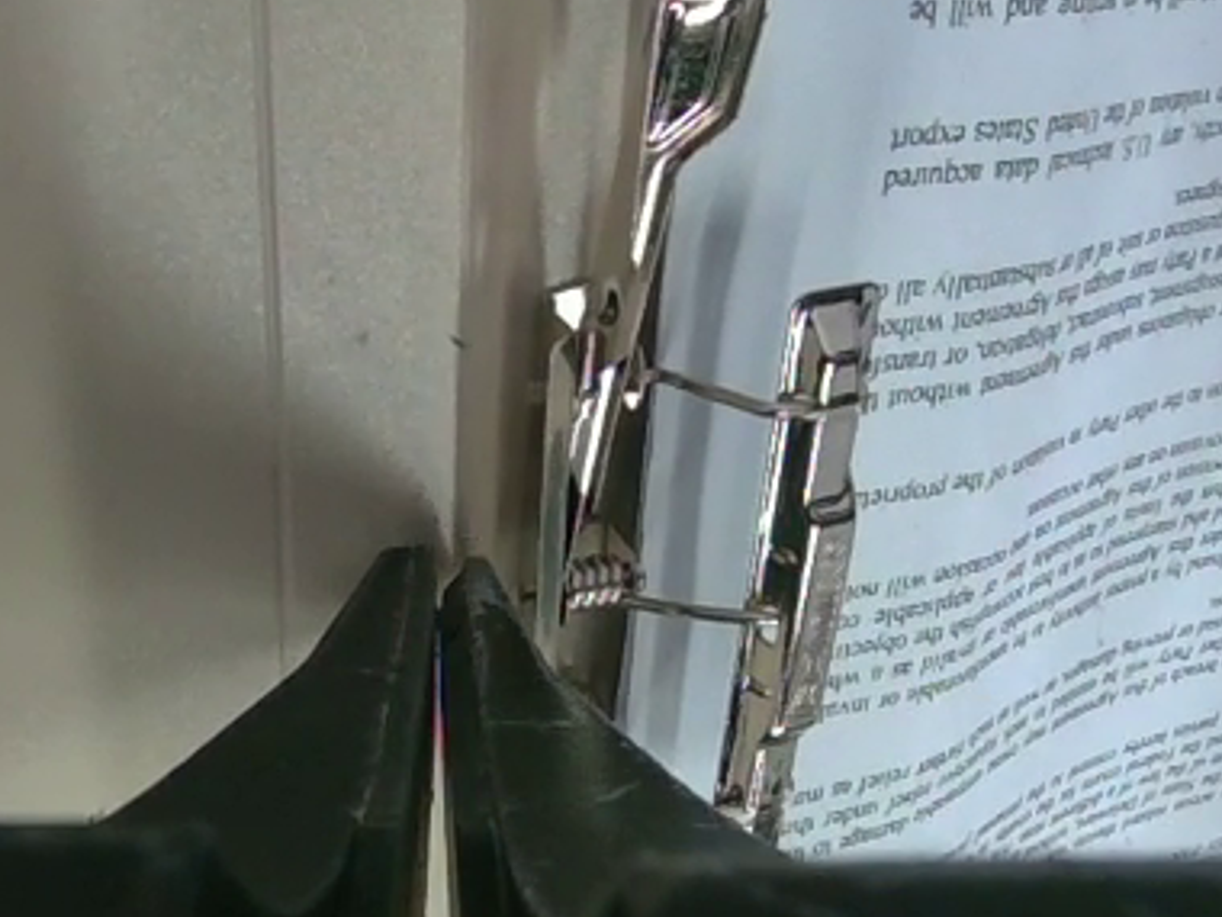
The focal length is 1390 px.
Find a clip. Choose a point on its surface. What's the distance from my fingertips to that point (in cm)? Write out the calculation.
Where the fingertips would meet: at (428, 593), depth ≈ 14.9 cm
Clip: at (712, 11), depth ≈ 12.5 cm
Ahead = object depth − fingertip depth = 12.5 − 14.9 = -2.4 cm
Right of the fingertips ≈ 2.5 cm
Down from the fingertips ≈ -5.5 cm
Straight-line distance = √(ahead² + right² + down²) = √((-2.4)² + 2.5² + (-5.5)²) = 6.5 cm
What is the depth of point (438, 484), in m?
0.147
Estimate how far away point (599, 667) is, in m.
0.163
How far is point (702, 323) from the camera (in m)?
0.149
